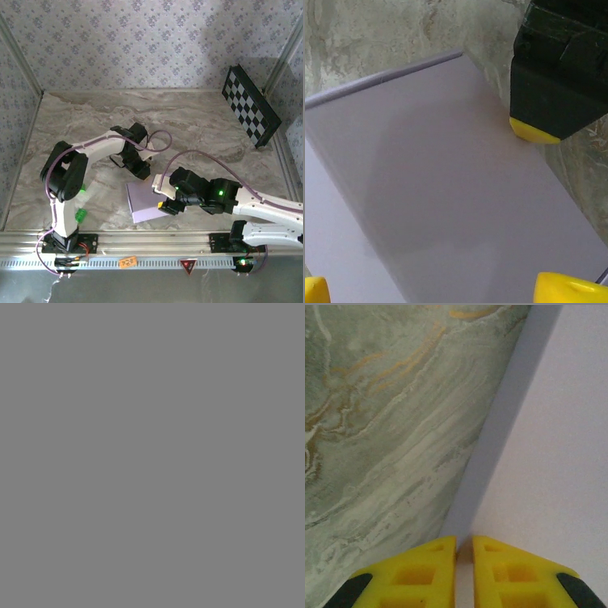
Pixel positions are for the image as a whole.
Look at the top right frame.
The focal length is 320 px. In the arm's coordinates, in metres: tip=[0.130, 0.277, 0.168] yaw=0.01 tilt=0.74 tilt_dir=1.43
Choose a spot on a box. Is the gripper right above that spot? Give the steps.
Box: pixel (436, 203)
Where the gripper would land: (413, 279)
Gap right in the picture ≈ 0.014 m
Gap up in the picture ≈ 0.042 m
Picture right, in the arm's axes = (cos(yaw), sin(yaw)) = (cos(0.01), sin(0.01)) = (1.000, 0.010)
Picture up, in the arm's axes = (-sin(yaw), cos(yaw)) = (-0.010, 1.000)
Move = gap right × picture right + gap up × picture up = 0.014 × (1.000, 0.010) + 0.042 × (-0.010, 1.000) = (0.014, 0.042) m
Goal = tip + move = (0.130, 0.277) + (0.014, 0.042) = (0.144, 0.319) m
Length of the move = √(0.014² + 0.042²) = 0.044 m
Lined up (within 0.02 m)? 0.044 ≥ 0.02, so no
